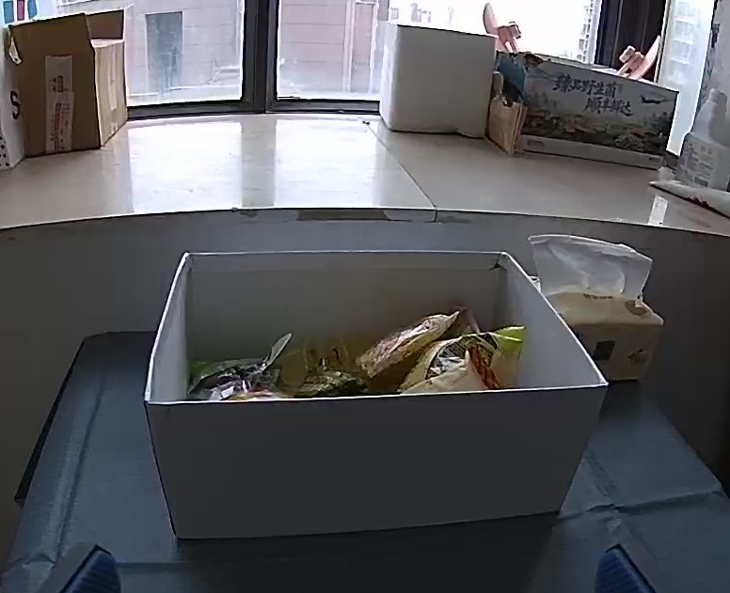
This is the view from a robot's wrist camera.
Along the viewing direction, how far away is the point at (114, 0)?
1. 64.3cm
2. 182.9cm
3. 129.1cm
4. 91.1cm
4. 91.1cm
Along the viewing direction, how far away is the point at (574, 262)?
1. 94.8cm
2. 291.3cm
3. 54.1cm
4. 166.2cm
3. 54.1cm
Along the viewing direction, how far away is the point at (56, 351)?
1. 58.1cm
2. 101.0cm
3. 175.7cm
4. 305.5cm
1. 58.1cm
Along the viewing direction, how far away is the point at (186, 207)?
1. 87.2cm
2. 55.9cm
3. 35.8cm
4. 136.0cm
2. 55.9cm
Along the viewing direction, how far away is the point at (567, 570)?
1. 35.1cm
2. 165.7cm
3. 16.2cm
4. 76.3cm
1. 35.1cm
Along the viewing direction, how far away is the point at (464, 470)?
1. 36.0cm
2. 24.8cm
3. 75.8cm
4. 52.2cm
1. 36.0cm
